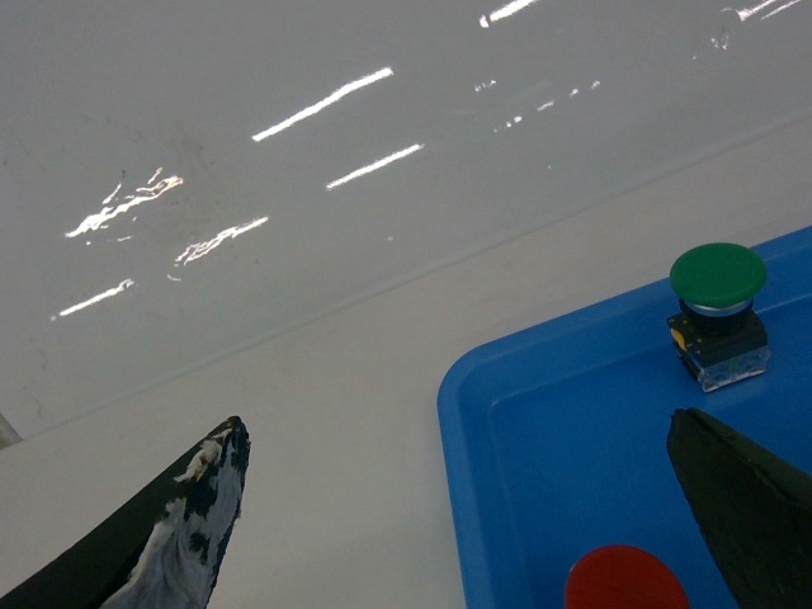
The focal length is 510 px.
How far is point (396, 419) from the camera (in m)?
0.35
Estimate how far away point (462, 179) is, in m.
0.43
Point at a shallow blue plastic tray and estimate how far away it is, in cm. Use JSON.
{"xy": [556, 409], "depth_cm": 30.1}
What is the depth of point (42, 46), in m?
0.41
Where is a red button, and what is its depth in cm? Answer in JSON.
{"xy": [615, 576], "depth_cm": 16.4}
